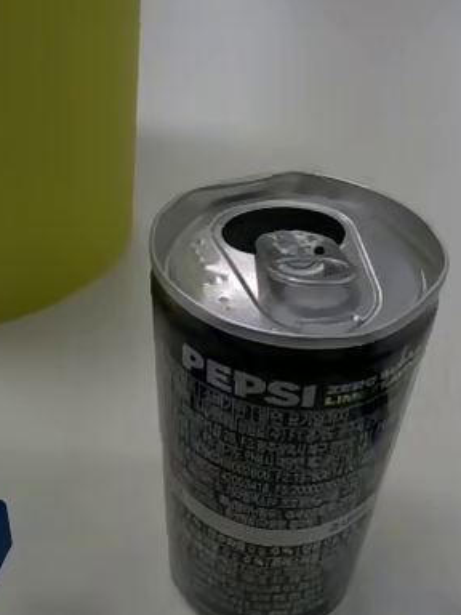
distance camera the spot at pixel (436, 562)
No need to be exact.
Around 0.17 m.
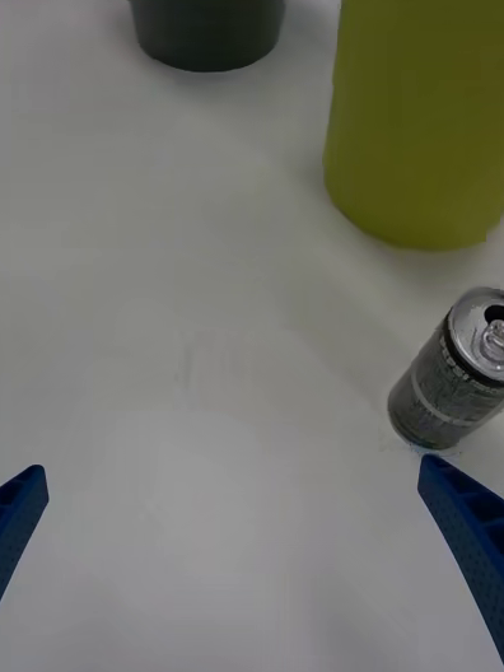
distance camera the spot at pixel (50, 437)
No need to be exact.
Around 0.29 m.
